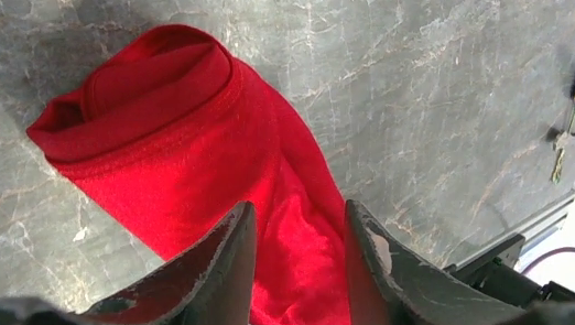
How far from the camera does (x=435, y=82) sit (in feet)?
1.083

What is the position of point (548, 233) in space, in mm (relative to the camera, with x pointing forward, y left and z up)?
(738, -412, -111)

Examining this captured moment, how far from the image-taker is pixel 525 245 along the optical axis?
2.206 feet

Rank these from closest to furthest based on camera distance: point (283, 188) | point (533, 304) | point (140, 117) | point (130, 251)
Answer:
point (140, 117) → point (130, 251) → point (283, 188) → point (533, 304)

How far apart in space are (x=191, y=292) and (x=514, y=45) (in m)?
0.391

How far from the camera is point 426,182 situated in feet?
1.264

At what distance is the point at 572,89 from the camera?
1.761ft

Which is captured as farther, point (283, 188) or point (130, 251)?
point (283, 188)

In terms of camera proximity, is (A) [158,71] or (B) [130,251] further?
(B) [130,251]

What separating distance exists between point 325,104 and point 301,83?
0.025 meters

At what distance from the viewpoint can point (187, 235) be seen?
0.219 meters

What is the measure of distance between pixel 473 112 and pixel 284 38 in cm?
22.8

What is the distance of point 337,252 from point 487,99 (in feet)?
0.672

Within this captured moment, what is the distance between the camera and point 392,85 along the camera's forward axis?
297mm

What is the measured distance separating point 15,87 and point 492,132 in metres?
0.391

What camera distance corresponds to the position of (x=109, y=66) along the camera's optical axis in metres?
0.171

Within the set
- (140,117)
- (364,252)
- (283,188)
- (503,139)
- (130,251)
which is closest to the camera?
(364,252)

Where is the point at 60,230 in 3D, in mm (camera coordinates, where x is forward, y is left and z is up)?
(192, 90, -27)

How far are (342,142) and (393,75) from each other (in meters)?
0.054

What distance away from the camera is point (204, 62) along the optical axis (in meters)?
0.171

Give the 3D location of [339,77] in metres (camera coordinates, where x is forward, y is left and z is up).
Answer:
(0.262, -0.029, 0.047)

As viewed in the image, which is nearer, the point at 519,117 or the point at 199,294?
the point at 199,294

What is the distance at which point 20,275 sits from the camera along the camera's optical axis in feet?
0.622
